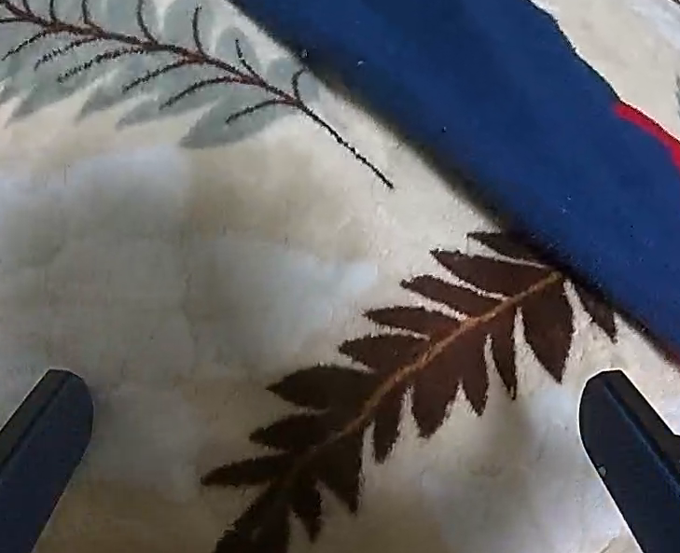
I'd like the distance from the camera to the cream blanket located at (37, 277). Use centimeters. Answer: ~11.9 cm.
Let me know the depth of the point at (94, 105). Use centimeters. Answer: ~14.2 cm.
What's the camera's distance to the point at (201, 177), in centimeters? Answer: ~14.2 cm.
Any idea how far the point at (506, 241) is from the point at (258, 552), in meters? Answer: ~0.108 m.
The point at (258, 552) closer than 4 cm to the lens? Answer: No.
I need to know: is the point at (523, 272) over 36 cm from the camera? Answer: No.
